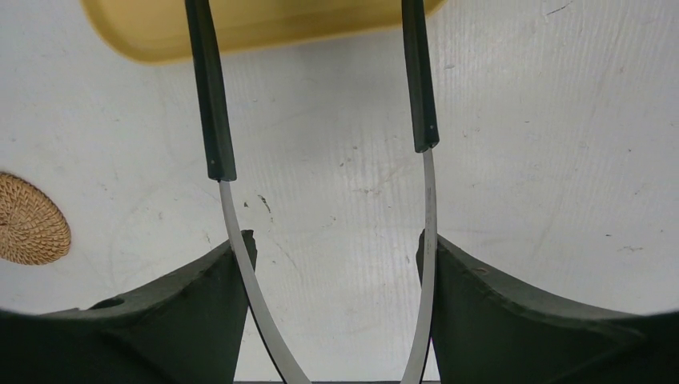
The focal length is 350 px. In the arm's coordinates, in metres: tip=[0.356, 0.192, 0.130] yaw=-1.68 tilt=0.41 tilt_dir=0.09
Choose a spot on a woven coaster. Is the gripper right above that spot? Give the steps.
Woven coaster: at (34, 226)
Where the gripper would land: (351, 148)
Gap right in the image ≈ -0.277 m
Gap up in the image ≈ -0.077 m
Image right, in the arm's axes = (cos(yaw), sin(yaw)) = (cos(-1.68), sin(-1.68)) = (-0.109, -0.994)
Image up, in the arm's axes = (-sin(yaw), cos(yaw)) = (0.994, -0.109)
Move = gap right × image right + gap up × image up = -0.277 × (-0.109, -0.994) + (-0.077) × (0.994, -0.109) = (-0.046, 0.284) m
New position = tip + move = (0.356, 0.192) + (-0.046, 0.284) = (0.310, 0.476) m
Length of the move = √((-0.046)² + 0.284²) = 0.288 m
Lined up (within 0.02 m)? 0.288 ≥ 0.02, so no
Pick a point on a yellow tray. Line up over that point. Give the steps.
Yellow tray: at (142, 27)
Where the gripper would land: (351, 148)
Gap right in the image ≈ -0.134 m
Gap up in the image ≈ 0.080 m
Image right, in the arm's axes = (cos(yaw), sin(yaw)) = (cos(-1.68), sin(-1.68)) = (-0.109, -0.994)
Image up, in the arm's axes = (-sin(yaw), cos(yaw)) = (0.994, -0.109)
Move = gap right × image right + gap up × image up = -0.134 × (-0.109, -0.994) + 0.080 × (0.994, -0.109) = (0.094, 0.124) m
New position = tip + move = (0.356, 0.192) + (0.094, 0.124) = (0.450, 0.316) m
Length of the move = √(0.094² + 0.124²) = 0.156 m
Lined up before moving (within 0.02 m)? 0.156 ≥ 0.02, so no
